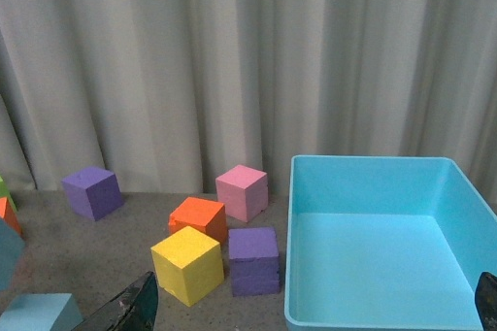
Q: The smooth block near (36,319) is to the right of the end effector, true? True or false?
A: false
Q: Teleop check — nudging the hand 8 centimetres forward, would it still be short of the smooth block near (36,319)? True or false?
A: true
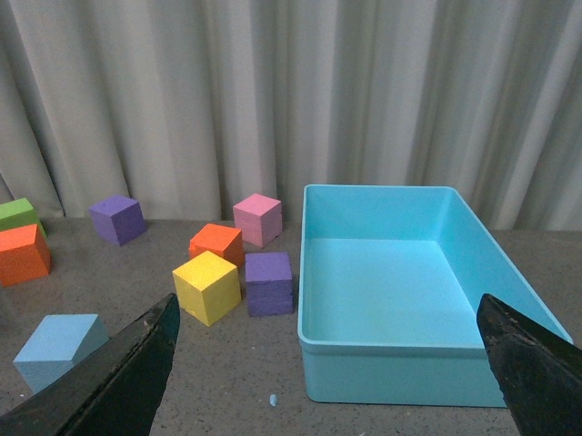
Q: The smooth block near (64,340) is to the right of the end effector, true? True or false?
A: false
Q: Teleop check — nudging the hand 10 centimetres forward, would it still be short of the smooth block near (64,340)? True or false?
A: true
